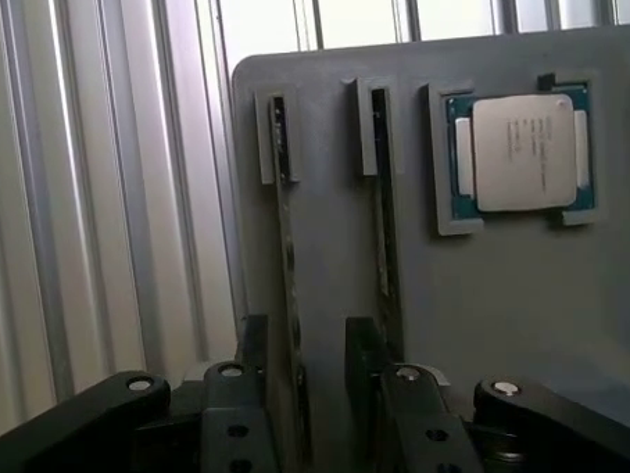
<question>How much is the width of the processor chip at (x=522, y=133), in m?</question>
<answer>0.038 metres</answer>
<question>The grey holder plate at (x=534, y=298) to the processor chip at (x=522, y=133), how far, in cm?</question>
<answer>6.8 centimetres</answer>
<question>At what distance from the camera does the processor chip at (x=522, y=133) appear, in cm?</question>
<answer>20.0 centimetres</answer>
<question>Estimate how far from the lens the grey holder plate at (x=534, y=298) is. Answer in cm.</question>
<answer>21.6 centimetres</answer>
